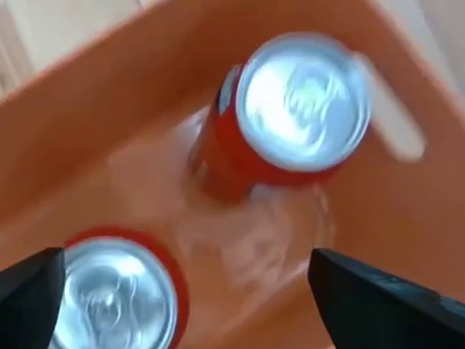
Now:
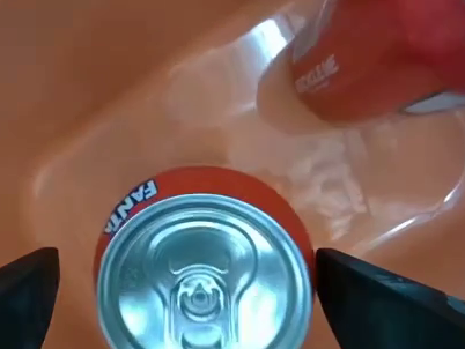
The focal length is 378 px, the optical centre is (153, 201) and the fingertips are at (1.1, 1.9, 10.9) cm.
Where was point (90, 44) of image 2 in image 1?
[42, 141]
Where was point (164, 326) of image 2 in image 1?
[85, 335]
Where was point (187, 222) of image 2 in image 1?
[101, 261]
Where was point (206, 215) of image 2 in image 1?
[113, 255]
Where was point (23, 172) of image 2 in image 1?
out of view
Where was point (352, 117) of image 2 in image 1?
[232, 198]
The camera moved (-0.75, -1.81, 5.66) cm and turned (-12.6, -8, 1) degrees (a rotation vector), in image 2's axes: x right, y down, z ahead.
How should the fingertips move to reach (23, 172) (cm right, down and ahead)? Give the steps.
Same point in image 1: out of view, so can't triangulate
Depth: about 21.6 cm
Right of the camera = (x - centre x) * depth / focal length = (23 - 153) * 21.6 / 378 = -7.4 cm
Down from the camera = (y - centre y) * depth / focal length = (172 - 201) * 21.6 / 378 = -1.7 cm
From the fingertips = (right, down, depth) - fingertips = (-7.4, -1.7, 21.6) - (1.1, 1.9, 10.9) = (-8.5, -3.6, 10.7) cm
Between the fingers? no
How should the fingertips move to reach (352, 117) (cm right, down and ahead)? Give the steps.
Same point in image 1: (232, 198)
Lens distortion: small
With the camera's turn undone = (232, 198) rotated by (12.6, 8, -1) degrees = (292, 109)
Parallax in x = 292 - 352 = -60 px
Pixels from centre = 292 - 153 = 139 px
Depth = (focal length * move right - pixels from centre * move ahead) / parallax = (378 * (-0.75) - 139 * 5.66) / (-60) = (-283.5 - 786.74) / (-60) = -1070.24 / (-60) = 17.8 cm
Right of the camera = (x - centre x) * depth / focal length = (352 - 153) * 17.8 / 378 = 9.4 cm
Down from the camera = (y - centre y) * depth / focal length = (117 - 201) * 17.8 / 378 = -4.0 cm
From the fingertips = (right, down, depth) - fingertips = (9.4, -4.0, 17.8) - (1.1, 1.9, 10.9) = (8.3, -5.9, 6.9) cm
Between the fingers? no
